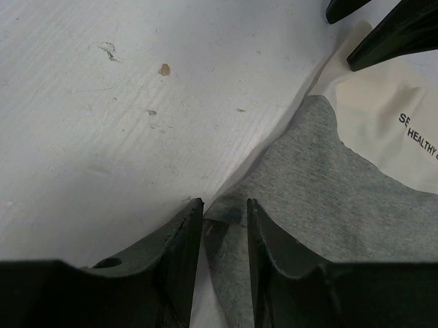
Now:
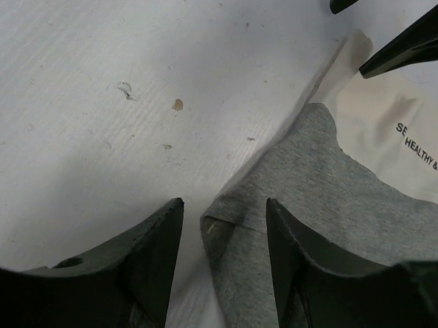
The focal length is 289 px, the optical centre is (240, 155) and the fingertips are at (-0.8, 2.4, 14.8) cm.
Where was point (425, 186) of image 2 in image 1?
[428, 178]
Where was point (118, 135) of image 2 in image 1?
[99, 97]
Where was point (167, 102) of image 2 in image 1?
[153, 67]
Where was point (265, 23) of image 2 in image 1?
out of view
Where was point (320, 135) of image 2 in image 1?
[321, 129]
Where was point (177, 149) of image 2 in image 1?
[162, 116]
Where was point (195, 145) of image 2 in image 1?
[182, 113]
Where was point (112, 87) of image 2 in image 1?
[94, 46]
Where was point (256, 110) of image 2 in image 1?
[248, 81]
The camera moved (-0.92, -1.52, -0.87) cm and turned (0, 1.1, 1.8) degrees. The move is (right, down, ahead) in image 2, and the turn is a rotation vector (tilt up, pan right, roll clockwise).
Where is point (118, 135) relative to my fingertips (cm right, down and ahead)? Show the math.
Match in image 1: (99, 97)
Lens distortion: small
With the camera's turn undone = (99, 97) rotated by (0, -1.1, -1.8) degrees = (90, 101)
Shift in y = 101 - 135 = -34 px
Pixels from centre = 101 - 155 = -54 px
Depth = (focal length × move down - pixels from centre × move ahead) / shift = (289 × (-1.52) - (-54) × (-0.87)) / (-34) = (-439.28 - 46.98) / (-34) = -486.26 / (-34) = 14.3 cm
Right of the camera = (x - centre x) × depth / focal length = (118 - 240) × 14.3 / 289 = -6.0 cm
Down from the camera = (y - centre y) × depth / focal length = (135 - 155) × 14.3 / 289 = -1.0 cm
From the fingertips = (right, down, depth) - fingertips = (-6.0, -1.0, 14.3) - (-0.8, 2.4, 14.8) = (-5.2, -3.4, -0.5) cm
Would the fingertips close on that exact spot? no
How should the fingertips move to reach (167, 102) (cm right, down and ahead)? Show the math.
Match in image 1: (153, 67)
Lens distortion: small
With the camera's turn undone = (153, 67) rotated by (0, -1.1, -1.8) degrees = (144, 69)
Shift in y = 69 - 102 = -33 px
Pixels from centre = 69 - 155 = -86 px
Depth = (focal length × move down - pixels from centre × move ahead) / shift = (289 × (-1.52) - (-86) × (-0.87)) / (-33) = (-439.28 - 74.82) / (-33) = -514.1 / (-33) = 15.6 cm
Right of the camera = (x - centre x) × depth / focal length = (167 - 240) × 15.6 / 289 = -3.9 cm
Down from the camera = (y - centre y) × depth / focal length = (102 - 155) × 15.6 / 289 = -2.9 cm
From the fingertips = (right, down, depth) - fingertips = (-3.9, -2.9, 15.6) - (-0.8, 2.4, 14.8) = (-3.1, -5.3, 0.8) cm
Would the fingertips close on that exact spot? no
